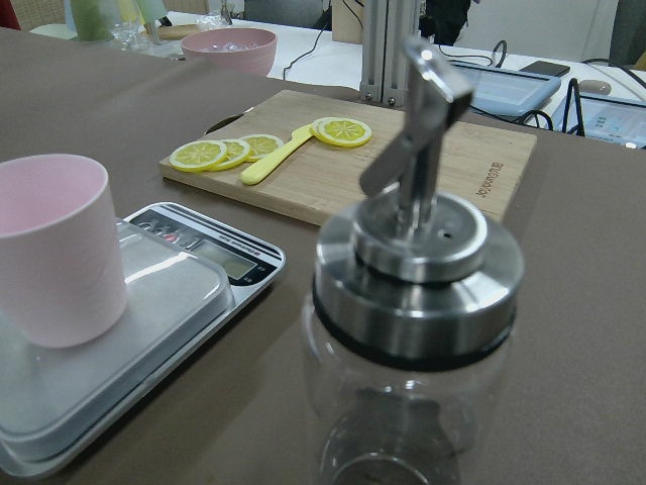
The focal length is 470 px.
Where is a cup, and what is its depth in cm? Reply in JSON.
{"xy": [64, 295], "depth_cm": 22.6}
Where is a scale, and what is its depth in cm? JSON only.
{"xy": [194, 270], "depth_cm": 30.7}
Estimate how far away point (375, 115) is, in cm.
55.5
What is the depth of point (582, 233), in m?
0.39
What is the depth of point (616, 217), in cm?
41.0
